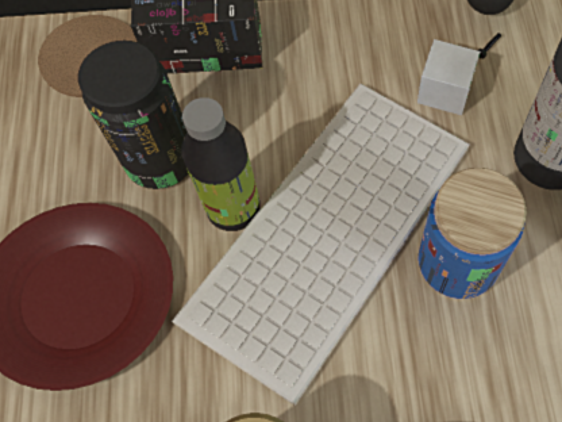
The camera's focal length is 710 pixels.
Prompt: So how far away from us is the keyboard at <322, 242> in this picture?
Response: Measured from the camera, the keyboard at <322, 242> is 65.0 cm away.

Prompt: Farther one, the spot at pixel <437, 245> or the spot at pixel <428, 190>?
Response: Of the spot at pixel <437, 245> and the spot at pixel <428, 190>, the one sitting further away is the spot at pixel <428, 190>.

Prompt: So how far away from us is the plate at <72, 296> in this picture?
Response: The camera's distance to the plate at <72, 296> comes out to 66.2 cm.

Prompt: Depth of the spot at pixel <558, 133> from the viewer?
Response: Relative to the camera, the spot at pixel <558, 133> sits at a depth of 58.9 cm.

Prompt: Taking depth into account, what's the distance between the spot at pixel <326, 283> and the keyboard at <322, 242>?
Response: Straight-line distance, the spot at pixel <326, 283> to the keyboard at <322, 242>: 3.9 cm.

Prompt: Depth estimate for the spot at pixel <451, 99>, please.
Response: The image puts the spot at pixel <451, 99> at a depth of 69.6 cm.

